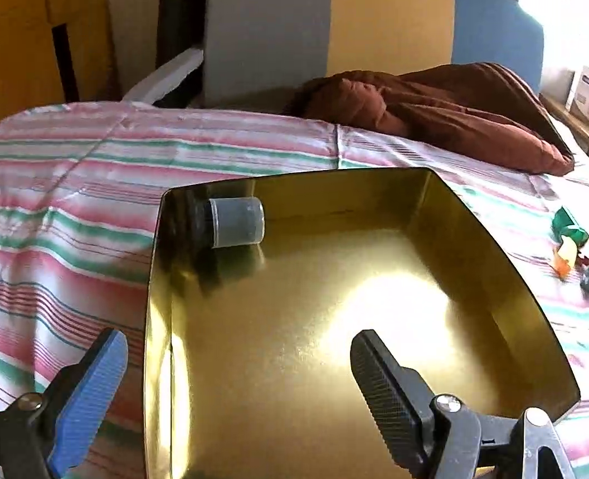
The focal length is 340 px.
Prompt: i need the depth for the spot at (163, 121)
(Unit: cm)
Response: 49.2

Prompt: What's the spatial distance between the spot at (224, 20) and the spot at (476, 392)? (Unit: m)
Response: 1.064

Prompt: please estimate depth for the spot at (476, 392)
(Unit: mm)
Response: 221

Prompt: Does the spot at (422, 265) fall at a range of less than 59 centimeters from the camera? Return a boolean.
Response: True

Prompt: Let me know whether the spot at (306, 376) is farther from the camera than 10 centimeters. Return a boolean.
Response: True

